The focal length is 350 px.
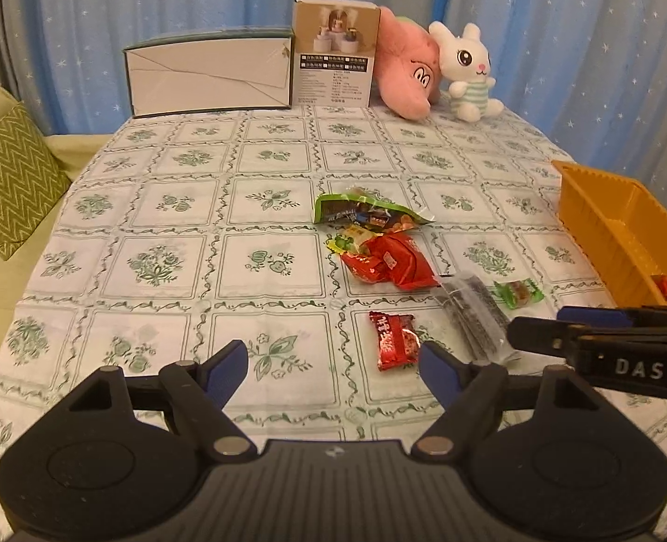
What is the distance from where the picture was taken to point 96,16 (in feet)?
2.085

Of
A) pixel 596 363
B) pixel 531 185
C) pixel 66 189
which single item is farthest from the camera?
pixel 66 189

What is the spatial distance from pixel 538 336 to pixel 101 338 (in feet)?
0.941

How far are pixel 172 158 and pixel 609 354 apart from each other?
17.85 inches

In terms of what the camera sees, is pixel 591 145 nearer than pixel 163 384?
No

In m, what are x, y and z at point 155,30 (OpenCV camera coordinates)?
(-0.481, -0.643, 0.682)

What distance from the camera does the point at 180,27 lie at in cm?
67.3

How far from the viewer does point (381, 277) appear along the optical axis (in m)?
0.265

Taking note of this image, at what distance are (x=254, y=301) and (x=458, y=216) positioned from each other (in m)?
0.231

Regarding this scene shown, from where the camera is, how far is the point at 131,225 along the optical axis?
0.976 ft

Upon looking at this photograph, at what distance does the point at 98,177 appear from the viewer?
0.348 meters

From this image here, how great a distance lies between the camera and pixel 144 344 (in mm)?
216

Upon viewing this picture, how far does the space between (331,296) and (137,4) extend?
97.8 cm

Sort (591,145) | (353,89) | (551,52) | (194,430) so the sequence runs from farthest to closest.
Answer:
(591,145) > (551,52) > (353,89) > (194,430)

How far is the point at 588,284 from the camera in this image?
297mm

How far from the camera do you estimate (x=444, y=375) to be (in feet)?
0.362

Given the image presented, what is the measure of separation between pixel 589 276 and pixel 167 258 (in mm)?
425

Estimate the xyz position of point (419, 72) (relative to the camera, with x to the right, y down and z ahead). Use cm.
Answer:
(14.9, -34.2, 51.7)

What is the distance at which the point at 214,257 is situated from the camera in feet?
0.924

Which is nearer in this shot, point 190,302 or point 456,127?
point 190,302

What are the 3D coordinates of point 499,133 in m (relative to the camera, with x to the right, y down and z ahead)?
(0.300, -0.246, 0.545)

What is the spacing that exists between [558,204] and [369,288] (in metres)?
0.325

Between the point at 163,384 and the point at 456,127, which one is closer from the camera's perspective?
the point at 163,384
